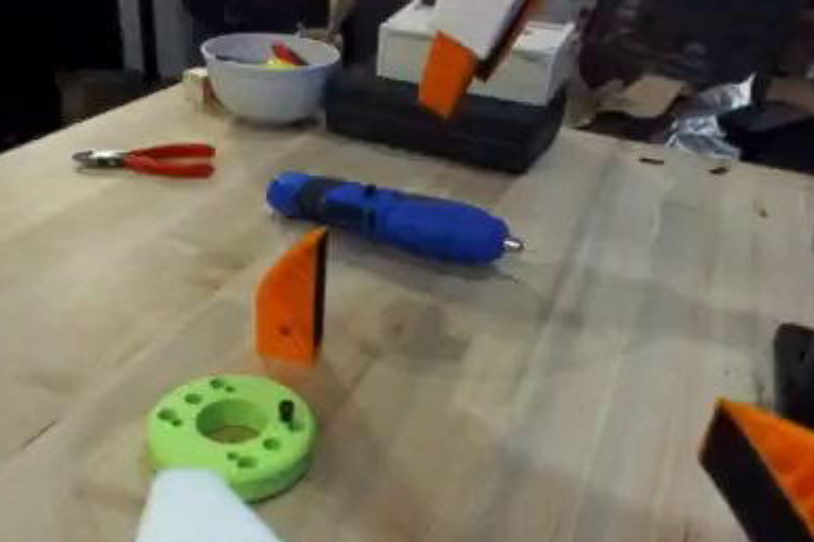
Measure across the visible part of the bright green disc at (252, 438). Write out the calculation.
Actual span ~ 8.9 cm
Edge pixels: (156, 405), (310, 459)
Span in the image = sqrt((310 - 156)**2 + (459 - 405)**2) = 163 px
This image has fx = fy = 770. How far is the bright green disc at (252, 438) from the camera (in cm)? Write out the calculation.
Distance = focal length * actual span / span in the image = 770 * 8.9 / 163 = 42.0 cm
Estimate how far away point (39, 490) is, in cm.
38.8
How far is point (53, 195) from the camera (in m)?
0.676
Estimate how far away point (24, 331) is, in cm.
50.1
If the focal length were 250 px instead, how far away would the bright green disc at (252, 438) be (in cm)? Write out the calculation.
Distance = focal length * actual span / span in the image = 250 * 8.9 / 163 = 13.7 cm
